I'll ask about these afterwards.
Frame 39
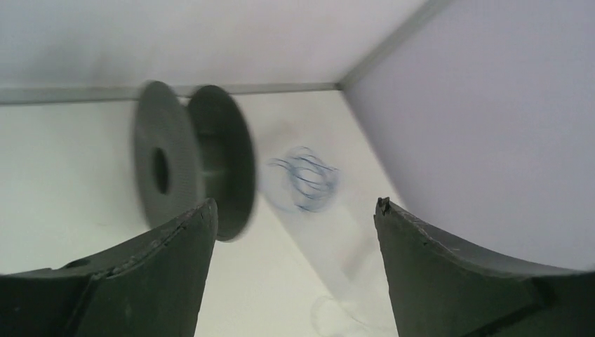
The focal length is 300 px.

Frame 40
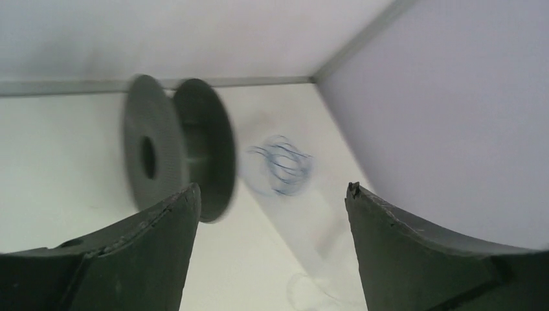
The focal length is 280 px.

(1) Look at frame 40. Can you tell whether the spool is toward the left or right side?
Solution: Left
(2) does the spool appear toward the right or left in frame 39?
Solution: Left
